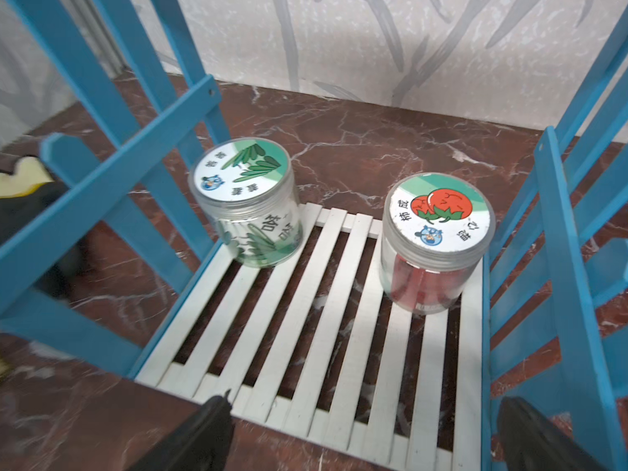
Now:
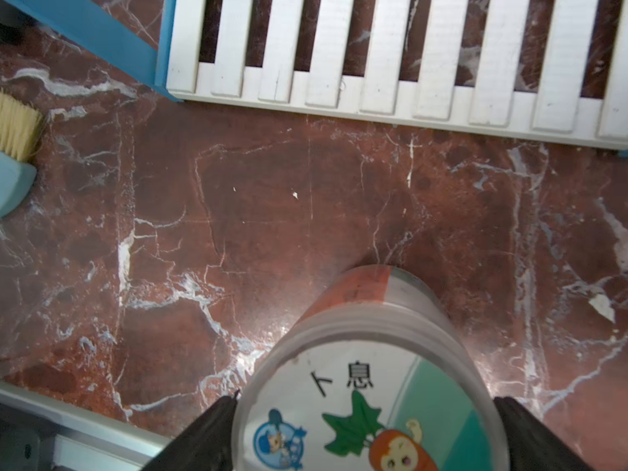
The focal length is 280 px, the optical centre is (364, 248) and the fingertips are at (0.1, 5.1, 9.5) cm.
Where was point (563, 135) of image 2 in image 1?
out of view
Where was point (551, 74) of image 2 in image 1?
[417, 427]
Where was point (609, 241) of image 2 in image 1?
out of view
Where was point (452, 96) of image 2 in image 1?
[351, 431]
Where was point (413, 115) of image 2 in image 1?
[322, 441]
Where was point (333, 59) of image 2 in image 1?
[274, 381]
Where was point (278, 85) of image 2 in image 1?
[228, 393]
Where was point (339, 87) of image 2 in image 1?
[271, 406]
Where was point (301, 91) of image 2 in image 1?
[242, 403]
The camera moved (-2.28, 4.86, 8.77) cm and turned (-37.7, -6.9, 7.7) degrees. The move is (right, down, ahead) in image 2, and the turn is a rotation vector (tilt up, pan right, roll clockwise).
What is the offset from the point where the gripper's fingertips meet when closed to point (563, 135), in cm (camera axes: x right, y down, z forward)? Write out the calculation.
Same point in image 1: out of view, so can't triangulate
Depth by eye ≈ 14.6 cm
Right of the camera ≈ 10.4 cm
Down from the camera ≈ -5.5 cm
From the fingertips = (right, down, depth) - fingertips = (10.4, -5.5, 14.6) - (0.1, 5.1, 9.5) = (10.3, -10.6, 5.1) cm
Between the fingers? no
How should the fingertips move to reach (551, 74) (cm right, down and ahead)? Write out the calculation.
Same point in image 1: (417, 427)
Lens distortion: small, but non-square pixels can throw off triangulation
Depth by eye ≈ 14.3 cm
Right of the camera ≈ 9.6 cm
Down from the camera ≈ -8.3 cm
From the fingertips = (right, down, depth) - fingertips = (9.6, -8.3, 14.3) - (0.1, 5.1, 9.5) = (9.5, -13.4, 4.8) cm
Between the fingers? no
